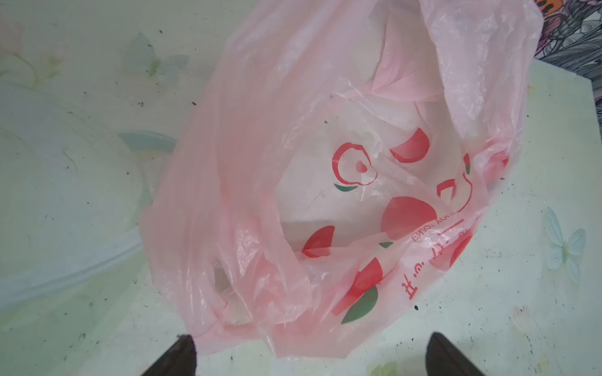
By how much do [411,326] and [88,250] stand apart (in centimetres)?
28.8

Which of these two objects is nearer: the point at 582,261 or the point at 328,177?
the point at 328,177

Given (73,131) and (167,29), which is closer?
(73,131)

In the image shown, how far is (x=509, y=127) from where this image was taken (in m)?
0.25

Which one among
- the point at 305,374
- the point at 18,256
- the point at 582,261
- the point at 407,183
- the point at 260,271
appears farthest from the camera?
the point at 582,261

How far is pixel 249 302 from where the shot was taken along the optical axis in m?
0.16

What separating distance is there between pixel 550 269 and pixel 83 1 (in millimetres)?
587

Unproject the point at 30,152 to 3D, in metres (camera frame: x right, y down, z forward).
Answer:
(-0.181, -0.022, 0.193)

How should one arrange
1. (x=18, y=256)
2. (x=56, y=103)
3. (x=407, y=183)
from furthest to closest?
(x=407, y=183) → (x=56, y=103) → (x=18, y=256)

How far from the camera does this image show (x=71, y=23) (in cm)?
21.4

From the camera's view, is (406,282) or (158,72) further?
(158,72)

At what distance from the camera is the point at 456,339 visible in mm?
288

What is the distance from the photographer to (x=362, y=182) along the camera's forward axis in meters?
0.28

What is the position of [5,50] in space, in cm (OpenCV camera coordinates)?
(-20.1, -8.7, 19.8)

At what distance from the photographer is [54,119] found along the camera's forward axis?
0.20 metres

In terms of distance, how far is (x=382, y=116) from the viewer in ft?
0.99

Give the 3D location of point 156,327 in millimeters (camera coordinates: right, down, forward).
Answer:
(-104, 95, 199)

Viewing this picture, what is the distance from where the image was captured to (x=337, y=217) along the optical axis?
0.26 meters

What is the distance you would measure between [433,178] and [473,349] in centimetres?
18.8

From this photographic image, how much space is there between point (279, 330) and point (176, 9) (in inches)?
10.03

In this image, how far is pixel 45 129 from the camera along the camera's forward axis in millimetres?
198

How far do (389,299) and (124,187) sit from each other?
212mm

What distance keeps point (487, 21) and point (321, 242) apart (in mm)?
236
